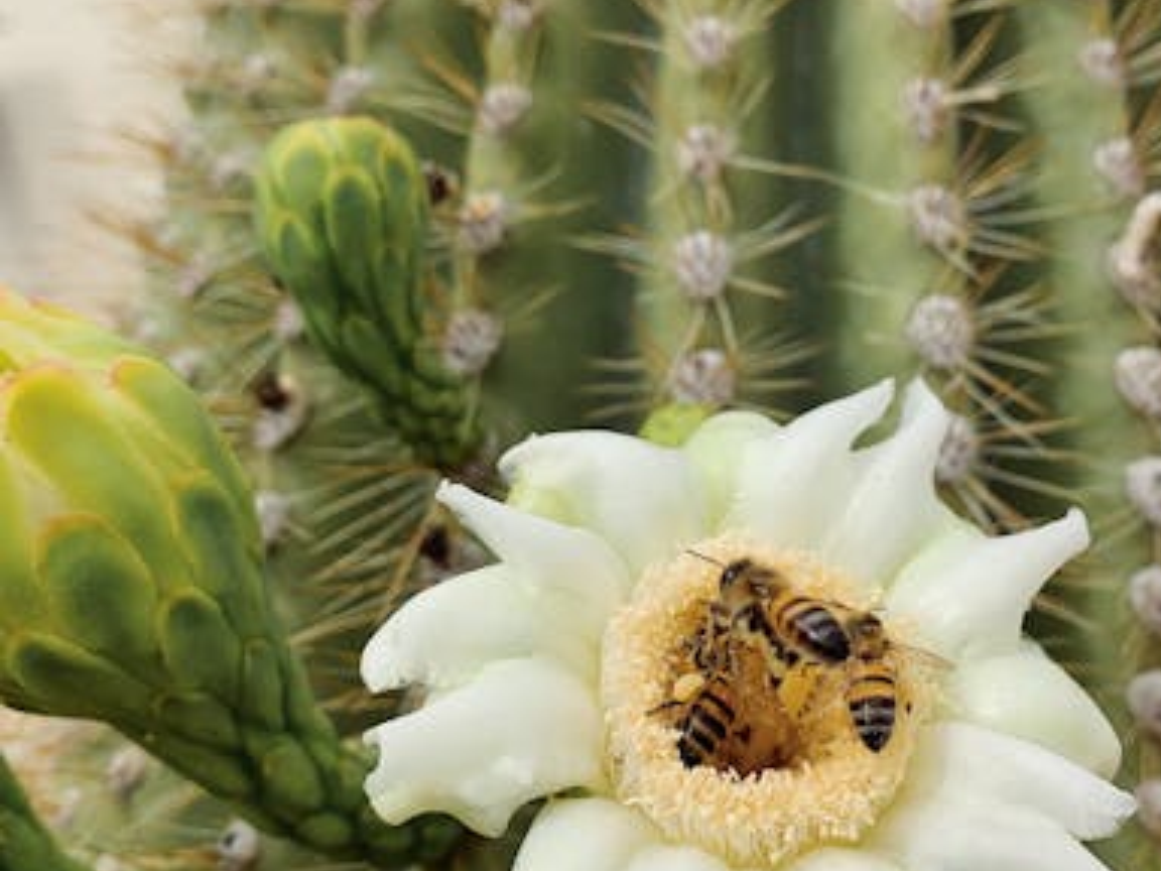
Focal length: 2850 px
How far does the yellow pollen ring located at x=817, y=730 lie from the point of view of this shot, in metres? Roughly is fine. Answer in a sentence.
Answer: Relative to the camera, the yellow pollen ring located at x=817, y=730 sits at a depth of 0.31 metres.
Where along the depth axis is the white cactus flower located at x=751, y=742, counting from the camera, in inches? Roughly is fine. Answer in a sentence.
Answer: The depth of the white cactus flower located at x=751, y=742 is 12 inches.
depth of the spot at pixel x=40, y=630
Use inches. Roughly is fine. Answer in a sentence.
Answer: The estimated depth of the spot at pixel x=40, y=630 from the camera is 11 inches.
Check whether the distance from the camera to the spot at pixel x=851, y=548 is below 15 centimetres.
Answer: no
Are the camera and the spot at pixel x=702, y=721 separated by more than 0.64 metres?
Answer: no
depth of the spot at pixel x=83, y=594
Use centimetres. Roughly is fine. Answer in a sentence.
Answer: The depth of the spot at pixel x=83, y=594 is 29 centimetres.
